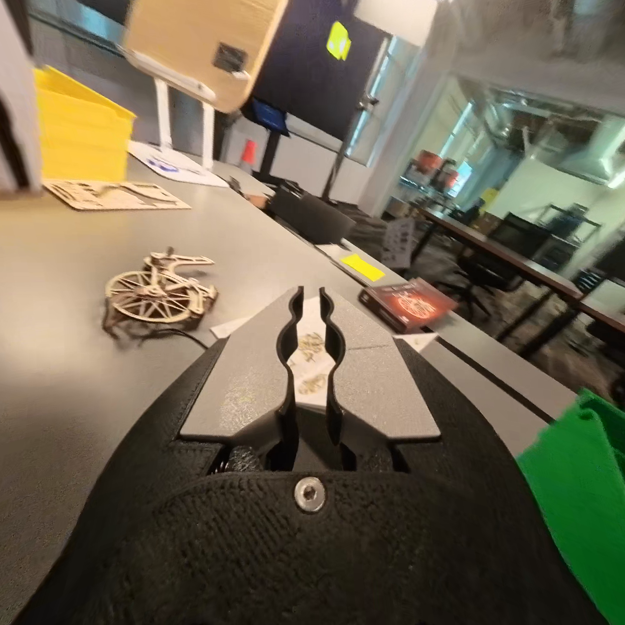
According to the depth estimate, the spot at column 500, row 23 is 3.66m from the camera.
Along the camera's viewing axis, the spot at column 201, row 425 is 0.07m out.
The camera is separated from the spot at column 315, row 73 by 1.64m.
